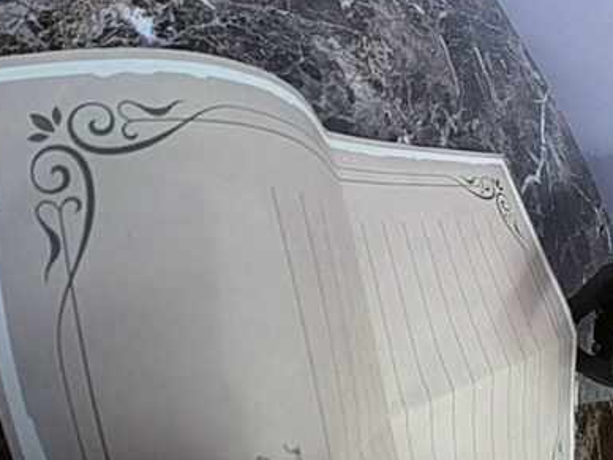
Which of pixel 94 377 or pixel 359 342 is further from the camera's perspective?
pixel 359 342

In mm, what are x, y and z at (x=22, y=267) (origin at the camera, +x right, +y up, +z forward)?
(-55, -7, 96)

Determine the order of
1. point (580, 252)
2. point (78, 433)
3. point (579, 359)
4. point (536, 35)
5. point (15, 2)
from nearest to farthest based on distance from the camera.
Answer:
point (78, 433) < point (15, 2) < point (579, 359) < point (580, 252) < point (536, 35)

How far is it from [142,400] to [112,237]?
34 millimetres

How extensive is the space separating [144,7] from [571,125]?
49.6 centimetres

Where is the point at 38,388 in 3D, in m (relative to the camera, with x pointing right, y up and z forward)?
(-0.050, -0.030, 0.091)

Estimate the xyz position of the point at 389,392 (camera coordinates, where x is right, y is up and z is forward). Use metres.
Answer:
(0.028, -0.052, 0.169)

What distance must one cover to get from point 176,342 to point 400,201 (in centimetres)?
12.4

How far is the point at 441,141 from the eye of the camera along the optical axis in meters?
0.250

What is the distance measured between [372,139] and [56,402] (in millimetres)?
152

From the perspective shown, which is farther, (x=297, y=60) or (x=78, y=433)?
(x=297, y=60)

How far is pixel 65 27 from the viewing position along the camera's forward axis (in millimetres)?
127

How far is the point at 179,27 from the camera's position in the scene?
0.156m

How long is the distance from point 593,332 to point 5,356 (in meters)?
0.291

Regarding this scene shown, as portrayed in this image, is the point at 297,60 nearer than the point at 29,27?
No

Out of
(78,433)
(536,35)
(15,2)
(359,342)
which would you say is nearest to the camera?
(78,433)

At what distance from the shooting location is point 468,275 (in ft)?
0.739

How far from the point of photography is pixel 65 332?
9.6 cm

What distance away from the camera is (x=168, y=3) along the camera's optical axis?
156 mm

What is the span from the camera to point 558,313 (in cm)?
26.9

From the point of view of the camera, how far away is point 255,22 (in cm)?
18.2

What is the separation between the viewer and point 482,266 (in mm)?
237

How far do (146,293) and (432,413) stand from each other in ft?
0.398
